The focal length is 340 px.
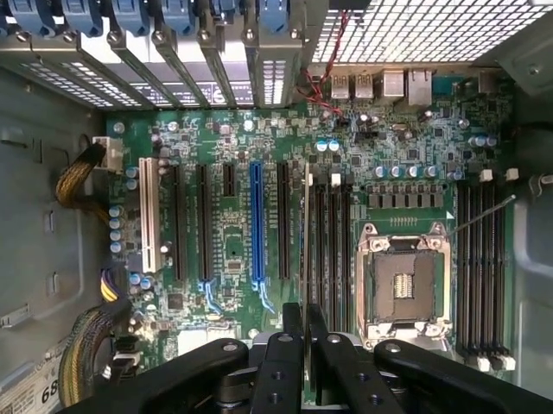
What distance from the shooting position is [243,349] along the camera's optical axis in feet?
0.328

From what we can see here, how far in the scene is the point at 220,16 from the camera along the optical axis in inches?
5.87

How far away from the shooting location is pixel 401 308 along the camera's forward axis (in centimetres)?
27.1

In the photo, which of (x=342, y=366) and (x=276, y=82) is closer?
(x=342, y=366)

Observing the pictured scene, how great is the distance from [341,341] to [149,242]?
18.5 centimetres

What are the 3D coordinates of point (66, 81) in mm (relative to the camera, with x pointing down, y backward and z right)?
(-73, -190, -119)

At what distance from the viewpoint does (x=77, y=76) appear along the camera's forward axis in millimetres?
183

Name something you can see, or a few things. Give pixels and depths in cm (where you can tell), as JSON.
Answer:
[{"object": "processor socket", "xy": [404, 281], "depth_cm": 27.1}, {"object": "ram", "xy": [306, 233]}]

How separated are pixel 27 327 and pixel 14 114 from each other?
0.115m

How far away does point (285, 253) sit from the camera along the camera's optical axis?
264 mm

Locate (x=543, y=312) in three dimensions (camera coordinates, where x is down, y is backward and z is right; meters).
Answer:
(0.075, -0.248, 0.198)

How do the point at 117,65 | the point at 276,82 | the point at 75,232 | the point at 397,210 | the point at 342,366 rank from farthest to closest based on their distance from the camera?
the point at 397,210 > the point at 75,232 > the point at 276,82 > the point at 117,65 > the point at 342,366

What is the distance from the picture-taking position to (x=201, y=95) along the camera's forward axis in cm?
22.9

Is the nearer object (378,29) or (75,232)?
(378,29)

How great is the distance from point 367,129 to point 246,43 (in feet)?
0.459

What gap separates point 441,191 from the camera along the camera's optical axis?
0.270 m

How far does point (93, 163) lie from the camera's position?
0.666 ft

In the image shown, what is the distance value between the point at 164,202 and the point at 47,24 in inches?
5.60
